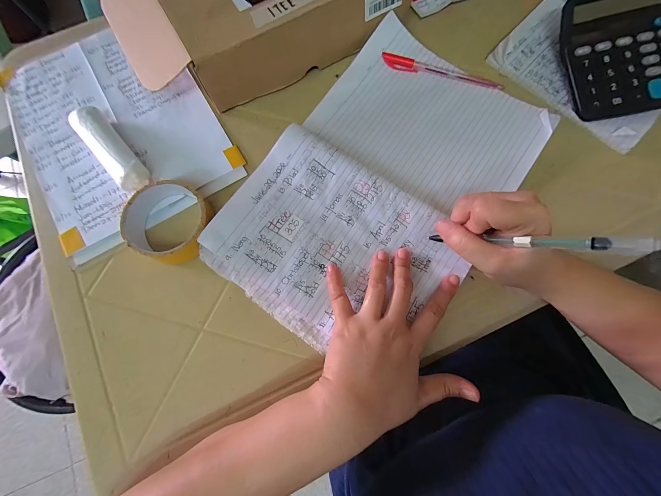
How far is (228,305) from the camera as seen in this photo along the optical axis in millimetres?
302

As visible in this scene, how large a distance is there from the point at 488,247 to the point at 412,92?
22.7cm

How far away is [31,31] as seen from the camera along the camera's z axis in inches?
45.80

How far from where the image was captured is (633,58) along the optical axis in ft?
1.066

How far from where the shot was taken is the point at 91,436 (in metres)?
0.270

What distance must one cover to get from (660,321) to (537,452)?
0.159 m

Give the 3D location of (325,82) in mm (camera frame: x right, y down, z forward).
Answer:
(-6, -212, 365)

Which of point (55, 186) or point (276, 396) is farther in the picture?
point (55, 186)

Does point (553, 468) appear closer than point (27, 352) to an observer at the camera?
Yes

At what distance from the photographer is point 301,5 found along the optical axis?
0.304m

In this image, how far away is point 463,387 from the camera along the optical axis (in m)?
0.248

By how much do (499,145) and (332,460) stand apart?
0.366m

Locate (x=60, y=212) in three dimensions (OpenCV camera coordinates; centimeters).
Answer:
(-30.7, -4.1, 32.3)

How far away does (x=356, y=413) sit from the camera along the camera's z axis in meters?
0.215

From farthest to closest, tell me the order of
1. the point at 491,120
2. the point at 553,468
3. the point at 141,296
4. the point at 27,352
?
the point at 27,352, the point at 491,120, the point at 141,296, the point at 553,468

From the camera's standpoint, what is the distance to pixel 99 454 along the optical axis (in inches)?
10.54

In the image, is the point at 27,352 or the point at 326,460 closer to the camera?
the point at 326,460

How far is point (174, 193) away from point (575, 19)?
1.668 ft

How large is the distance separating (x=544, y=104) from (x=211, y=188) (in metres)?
0.412

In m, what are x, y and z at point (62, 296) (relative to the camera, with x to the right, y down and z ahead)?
(-0.284, 0.052, 0.301)

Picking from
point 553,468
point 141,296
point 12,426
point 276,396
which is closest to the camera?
point 553,468

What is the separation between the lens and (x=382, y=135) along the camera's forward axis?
13.54 inches

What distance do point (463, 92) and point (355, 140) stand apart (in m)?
0.150
